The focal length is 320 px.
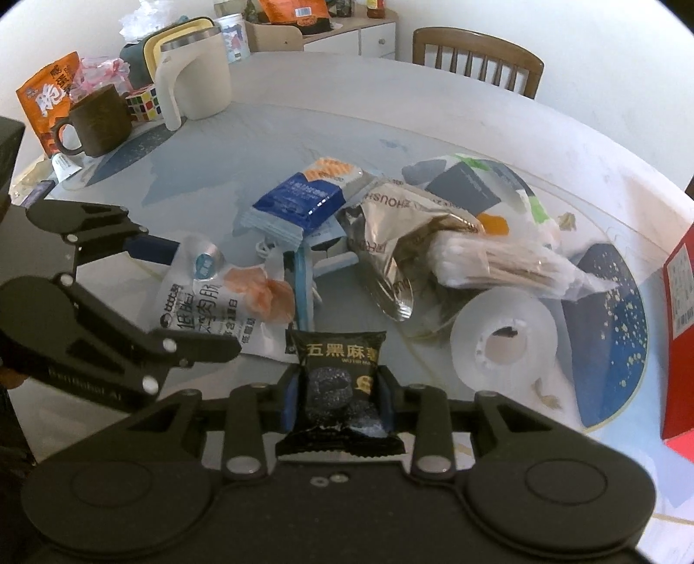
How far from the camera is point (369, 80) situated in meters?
0.44

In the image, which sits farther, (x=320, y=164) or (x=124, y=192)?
(x=124, y=192)

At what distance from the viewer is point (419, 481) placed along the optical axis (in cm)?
5.2

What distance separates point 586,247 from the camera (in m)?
0.22

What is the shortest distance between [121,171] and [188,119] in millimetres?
136

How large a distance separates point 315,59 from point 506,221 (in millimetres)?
610

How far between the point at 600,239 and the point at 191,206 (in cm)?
39.9

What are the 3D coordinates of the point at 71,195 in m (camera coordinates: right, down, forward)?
(-0.386, -0.148, 0.337)

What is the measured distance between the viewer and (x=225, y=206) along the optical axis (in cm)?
27.7

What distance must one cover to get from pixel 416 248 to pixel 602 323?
0.545 ft

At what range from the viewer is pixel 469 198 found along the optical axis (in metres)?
0.21

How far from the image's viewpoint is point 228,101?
41.8 centimetres

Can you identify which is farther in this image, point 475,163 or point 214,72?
point 214,72

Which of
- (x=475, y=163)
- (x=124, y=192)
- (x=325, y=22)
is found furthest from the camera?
(x=325, y=22)

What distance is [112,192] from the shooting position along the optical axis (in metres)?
0.33

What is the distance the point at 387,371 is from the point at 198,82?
1.479 ft

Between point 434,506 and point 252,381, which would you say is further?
point 252,381

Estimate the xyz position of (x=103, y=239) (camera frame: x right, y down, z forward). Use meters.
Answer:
(-0.143, -0.036, 0.159)

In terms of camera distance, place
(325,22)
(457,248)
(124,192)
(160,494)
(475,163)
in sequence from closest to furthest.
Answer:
(160,494), (457,248), (475,163), (124,192), (325,22)

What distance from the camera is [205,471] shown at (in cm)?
5.2

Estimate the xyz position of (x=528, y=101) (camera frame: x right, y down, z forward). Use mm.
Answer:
(300, -305, 370)

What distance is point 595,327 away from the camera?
0.19 meters

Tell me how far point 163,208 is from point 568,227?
0.40m
